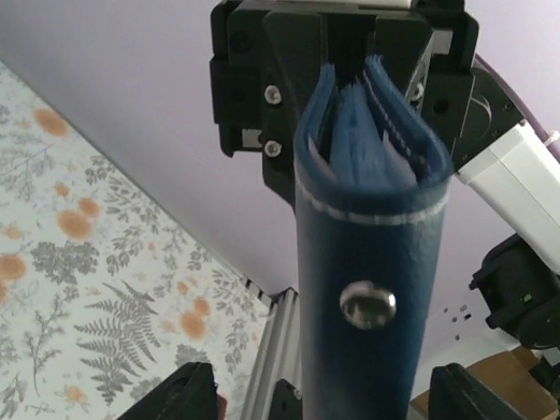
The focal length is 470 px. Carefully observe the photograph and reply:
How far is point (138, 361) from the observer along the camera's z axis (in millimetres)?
531

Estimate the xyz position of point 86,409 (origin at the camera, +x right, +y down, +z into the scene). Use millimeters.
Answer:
(-185, 192, 455)

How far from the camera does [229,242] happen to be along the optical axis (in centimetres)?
83.1

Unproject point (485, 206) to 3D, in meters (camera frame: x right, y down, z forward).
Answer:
(0.335, -0.005, 0.734)

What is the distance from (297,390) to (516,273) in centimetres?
39.5

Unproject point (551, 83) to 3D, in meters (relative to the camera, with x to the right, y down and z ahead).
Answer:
(0.382, -0.178, 0.625)

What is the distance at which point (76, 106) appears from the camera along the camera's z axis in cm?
76.1

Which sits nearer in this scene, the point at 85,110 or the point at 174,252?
the point at 174,252

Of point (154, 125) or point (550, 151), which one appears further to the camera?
point (154, 125)

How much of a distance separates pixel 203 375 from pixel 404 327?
0.041m

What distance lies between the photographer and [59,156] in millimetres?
639

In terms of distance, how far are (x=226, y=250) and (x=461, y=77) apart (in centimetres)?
67.9

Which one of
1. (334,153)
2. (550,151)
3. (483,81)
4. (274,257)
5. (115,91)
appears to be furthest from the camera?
(274,257)

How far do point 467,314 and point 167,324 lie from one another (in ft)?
1.188

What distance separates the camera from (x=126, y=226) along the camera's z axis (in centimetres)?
65.2

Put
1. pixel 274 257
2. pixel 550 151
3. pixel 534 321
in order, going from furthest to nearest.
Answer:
pixel 274 257 > pixel 534 321 > pixel 550 151

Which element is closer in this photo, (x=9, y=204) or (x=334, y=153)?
(x=334, y=153)

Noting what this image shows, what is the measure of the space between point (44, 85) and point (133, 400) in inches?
19.32

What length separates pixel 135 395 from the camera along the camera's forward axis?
1.651 ft

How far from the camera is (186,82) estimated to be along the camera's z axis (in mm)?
723

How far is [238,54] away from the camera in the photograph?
17.7cm

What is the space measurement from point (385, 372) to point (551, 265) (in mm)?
364

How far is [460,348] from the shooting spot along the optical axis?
0.446m
